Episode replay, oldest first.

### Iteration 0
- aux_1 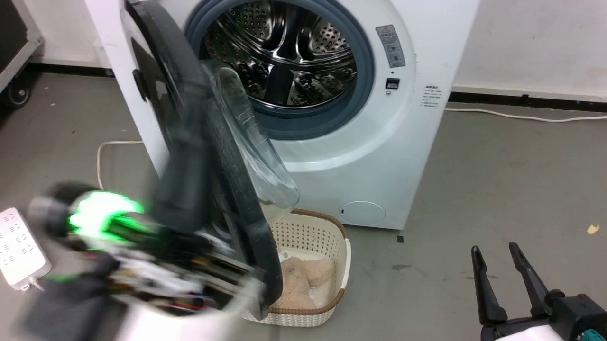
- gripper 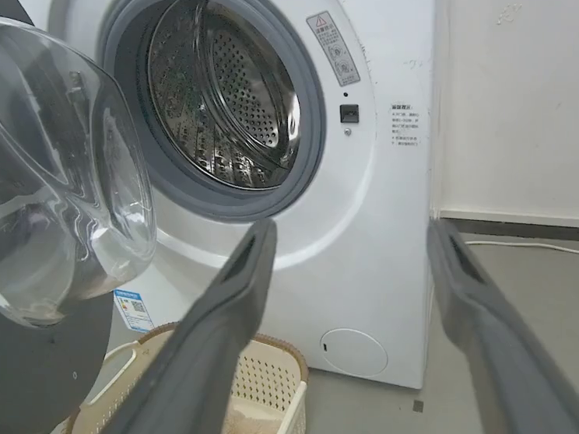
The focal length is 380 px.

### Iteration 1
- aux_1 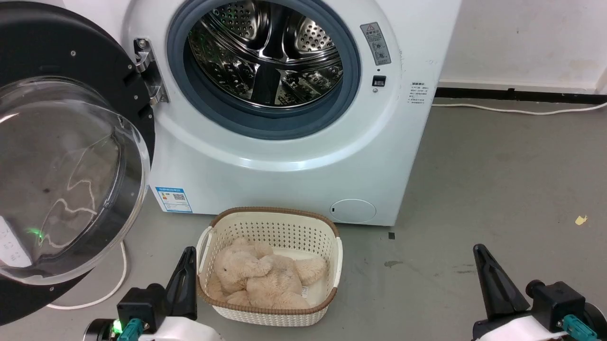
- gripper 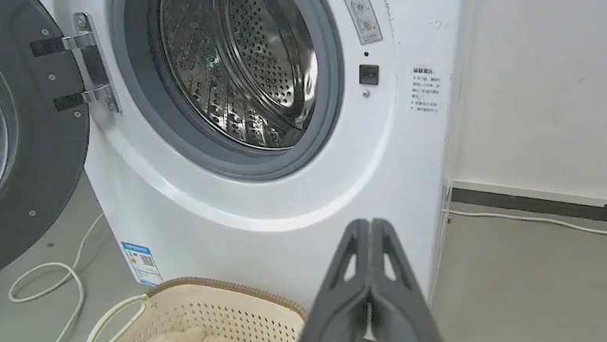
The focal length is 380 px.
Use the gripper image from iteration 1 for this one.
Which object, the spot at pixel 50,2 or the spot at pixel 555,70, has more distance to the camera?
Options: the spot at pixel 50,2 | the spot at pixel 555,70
the spot at pixel 555,70
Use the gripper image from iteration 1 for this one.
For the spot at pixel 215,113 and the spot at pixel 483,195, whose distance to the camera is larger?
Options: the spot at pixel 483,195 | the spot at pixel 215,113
the spot at pixel 483,195
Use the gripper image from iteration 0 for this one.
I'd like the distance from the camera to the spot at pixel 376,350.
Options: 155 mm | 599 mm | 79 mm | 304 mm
599 mm
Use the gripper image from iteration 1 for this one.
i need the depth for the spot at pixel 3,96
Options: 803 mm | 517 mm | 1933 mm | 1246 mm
517 mm
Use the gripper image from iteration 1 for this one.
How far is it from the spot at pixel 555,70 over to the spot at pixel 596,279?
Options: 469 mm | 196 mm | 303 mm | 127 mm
469 mm
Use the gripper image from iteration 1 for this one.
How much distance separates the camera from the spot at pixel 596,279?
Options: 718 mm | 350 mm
718 mm
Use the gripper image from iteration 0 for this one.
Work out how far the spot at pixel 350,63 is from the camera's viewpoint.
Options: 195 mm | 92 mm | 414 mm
414 mm
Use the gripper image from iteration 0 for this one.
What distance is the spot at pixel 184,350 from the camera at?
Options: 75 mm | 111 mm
75 mm
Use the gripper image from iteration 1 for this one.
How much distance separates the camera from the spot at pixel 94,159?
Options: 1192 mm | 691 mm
691 mm
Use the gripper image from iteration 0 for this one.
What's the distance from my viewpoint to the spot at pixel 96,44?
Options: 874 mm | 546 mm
546 mm
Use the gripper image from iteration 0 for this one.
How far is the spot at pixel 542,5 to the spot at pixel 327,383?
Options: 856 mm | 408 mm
856 mm
